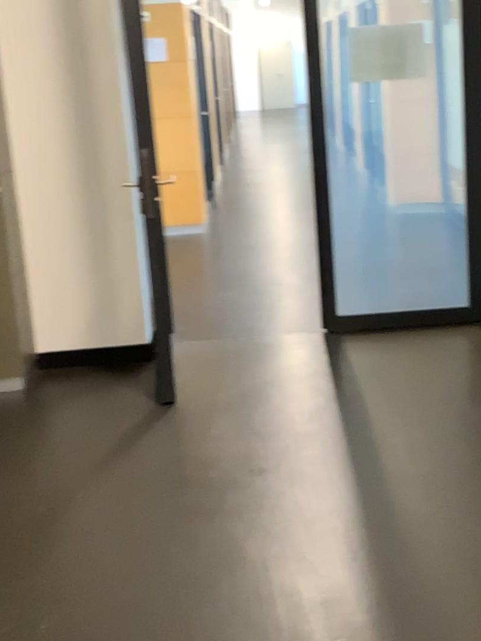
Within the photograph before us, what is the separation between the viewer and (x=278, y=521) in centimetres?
338

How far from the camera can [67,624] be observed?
2.92 metres

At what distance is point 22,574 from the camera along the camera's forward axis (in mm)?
3206

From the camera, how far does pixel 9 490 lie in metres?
3.82

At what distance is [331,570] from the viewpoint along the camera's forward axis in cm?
305

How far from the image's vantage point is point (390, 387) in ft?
14.9

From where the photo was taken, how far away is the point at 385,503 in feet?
11.3

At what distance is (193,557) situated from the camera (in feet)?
10.5

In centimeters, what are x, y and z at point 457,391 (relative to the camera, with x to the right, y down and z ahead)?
(100, 33, 442)

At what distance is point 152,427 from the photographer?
14.2ft

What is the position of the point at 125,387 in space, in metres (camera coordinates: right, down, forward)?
(-0.56, 0.32, 4.85)

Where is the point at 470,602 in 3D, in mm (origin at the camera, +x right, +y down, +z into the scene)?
(667, 810, 2821)
